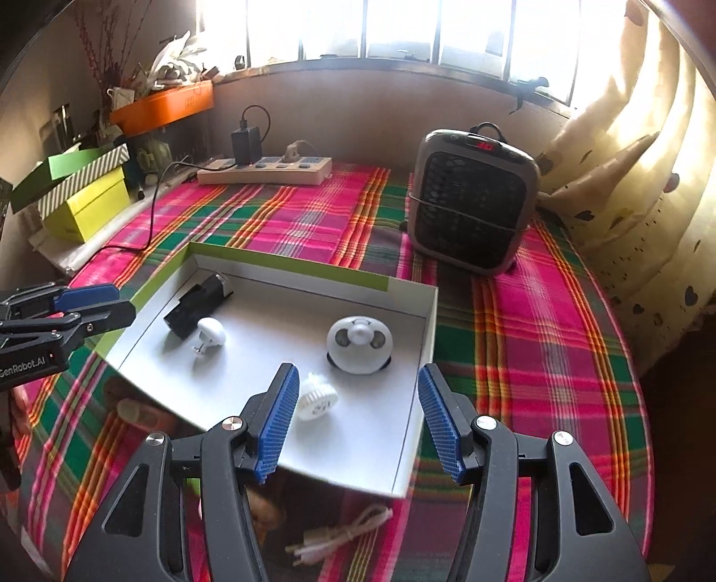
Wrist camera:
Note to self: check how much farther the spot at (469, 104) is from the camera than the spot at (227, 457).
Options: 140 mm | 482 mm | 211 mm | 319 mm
319 mm
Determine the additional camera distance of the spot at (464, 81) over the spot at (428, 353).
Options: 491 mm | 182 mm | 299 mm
182 mm
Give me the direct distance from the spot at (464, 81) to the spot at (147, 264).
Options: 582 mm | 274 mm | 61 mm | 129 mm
582 mm
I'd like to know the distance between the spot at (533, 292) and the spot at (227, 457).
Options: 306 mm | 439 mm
306 mm
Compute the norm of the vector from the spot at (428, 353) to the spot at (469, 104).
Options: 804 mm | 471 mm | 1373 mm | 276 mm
471 mm
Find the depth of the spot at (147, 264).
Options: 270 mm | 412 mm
270 mm
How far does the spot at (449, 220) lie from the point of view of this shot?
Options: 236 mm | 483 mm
236 mm
